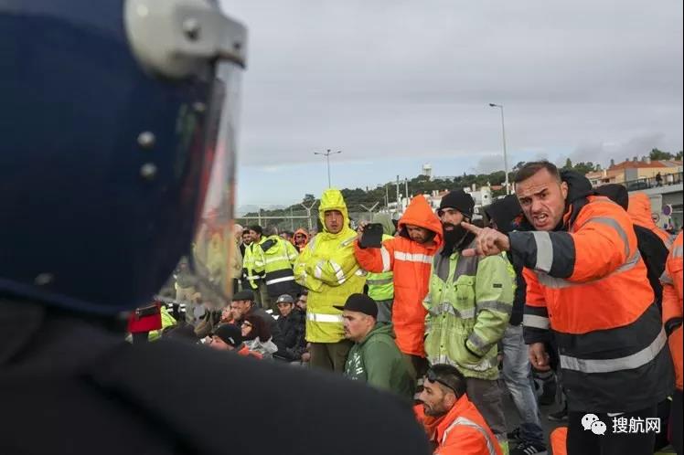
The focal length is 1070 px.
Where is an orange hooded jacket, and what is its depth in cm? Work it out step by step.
Pixel: (596, 309)
Endpoints: (571, 206), (627, 411)
Size in the image = √((627 − 571)² + (411 − 206)²) = 213 px
Actual size ≈ 88.5 cm
Distance = focal length × actual size ÷ size in the image = 1070 × 88.5 ÷ 213 = 444.6 cm
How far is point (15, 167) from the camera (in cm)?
282.2
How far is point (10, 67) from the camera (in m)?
2.807
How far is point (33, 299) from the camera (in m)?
2.816
